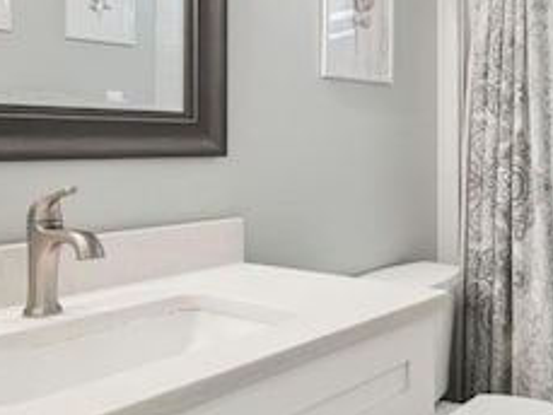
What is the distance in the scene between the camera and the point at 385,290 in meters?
1.20

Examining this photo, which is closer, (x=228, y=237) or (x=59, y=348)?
(x=59, y=348)

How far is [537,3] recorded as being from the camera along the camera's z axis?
1.86m

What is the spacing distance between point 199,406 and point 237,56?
0.95 m

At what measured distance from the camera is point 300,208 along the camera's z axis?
1775 mm

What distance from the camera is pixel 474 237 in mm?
2035

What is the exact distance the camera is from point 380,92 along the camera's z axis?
1972 millimetres

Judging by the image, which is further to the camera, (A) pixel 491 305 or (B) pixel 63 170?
(A) pixel 491 305

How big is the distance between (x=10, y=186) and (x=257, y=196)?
0.55 metres

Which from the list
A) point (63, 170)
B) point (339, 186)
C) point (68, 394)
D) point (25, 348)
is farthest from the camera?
point (339, 186)

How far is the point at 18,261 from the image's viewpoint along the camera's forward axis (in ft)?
4.15

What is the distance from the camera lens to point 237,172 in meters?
1.63

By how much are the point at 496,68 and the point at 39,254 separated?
1393mm

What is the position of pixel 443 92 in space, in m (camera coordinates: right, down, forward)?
(0.57, -0.39, 2.16)

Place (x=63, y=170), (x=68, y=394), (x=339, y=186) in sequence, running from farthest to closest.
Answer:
(x=339, y=186) > (x=63, y=170) > (x=68, y=394)

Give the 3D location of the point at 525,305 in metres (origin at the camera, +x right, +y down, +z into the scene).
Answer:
(0.76, 0.30, 1.92)

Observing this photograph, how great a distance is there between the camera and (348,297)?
1171mm

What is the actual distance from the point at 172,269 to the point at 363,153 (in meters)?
0.71

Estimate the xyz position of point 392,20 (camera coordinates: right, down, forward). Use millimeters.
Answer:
(357, -576, 1965)

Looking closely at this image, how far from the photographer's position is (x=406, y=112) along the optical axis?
2.07 meters

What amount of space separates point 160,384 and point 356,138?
1.21 meters

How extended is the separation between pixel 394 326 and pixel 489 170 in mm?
1068

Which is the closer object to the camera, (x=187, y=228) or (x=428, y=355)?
(x=428, y=355)
